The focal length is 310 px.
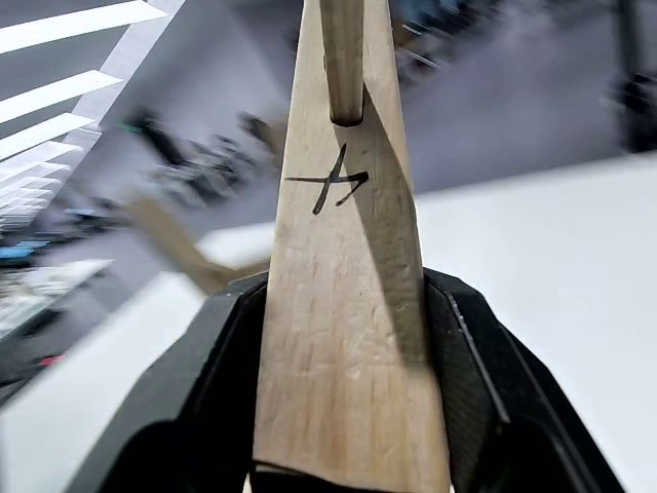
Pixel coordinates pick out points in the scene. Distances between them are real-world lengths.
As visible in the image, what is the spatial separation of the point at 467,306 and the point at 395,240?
26 mm

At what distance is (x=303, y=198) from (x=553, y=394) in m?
0.075

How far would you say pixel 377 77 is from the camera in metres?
0.108

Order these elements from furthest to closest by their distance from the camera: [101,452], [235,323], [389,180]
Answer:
[389,180]
[235,323]
[101,452]

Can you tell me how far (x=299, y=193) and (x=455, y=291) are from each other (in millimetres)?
52

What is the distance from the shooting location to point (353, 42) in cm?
8.3

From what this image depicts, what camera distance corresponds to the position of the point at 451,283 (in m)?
0.078

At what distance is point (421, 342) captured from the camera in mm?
74

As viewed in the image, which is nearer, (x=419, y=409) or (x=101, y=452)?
(x=101, y=452)

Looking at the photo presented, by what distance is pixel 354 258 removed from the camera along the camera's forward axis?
84mm

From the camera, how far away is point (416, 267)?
84mm

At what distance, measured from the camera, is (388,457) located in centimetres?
6.5

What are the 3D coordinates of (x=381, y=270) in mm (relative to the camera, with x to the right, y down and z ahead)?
(11, 2, 82)

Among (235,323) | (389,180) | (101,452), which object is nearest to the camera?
(101,452)

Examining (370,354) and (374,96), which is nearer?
(370,354)

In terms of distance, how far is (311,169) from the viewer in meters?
0.096

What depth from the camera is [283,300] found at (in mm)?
81

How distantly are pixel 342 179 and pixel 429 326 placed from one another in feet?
0.160

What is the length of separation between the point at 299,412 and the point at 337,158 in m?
0.071

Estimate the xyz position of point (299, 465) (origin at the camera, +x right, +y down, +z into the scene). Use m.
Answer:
(-0.009, 0.043, 0.065)

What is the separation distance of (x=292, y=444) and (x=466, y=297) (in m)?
0.050

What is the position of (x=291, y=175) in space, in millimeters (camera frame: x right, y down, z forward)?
(-15, -27, 97)

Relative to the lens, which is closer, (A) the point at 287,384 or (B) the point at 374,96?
(A) the point at 287,384
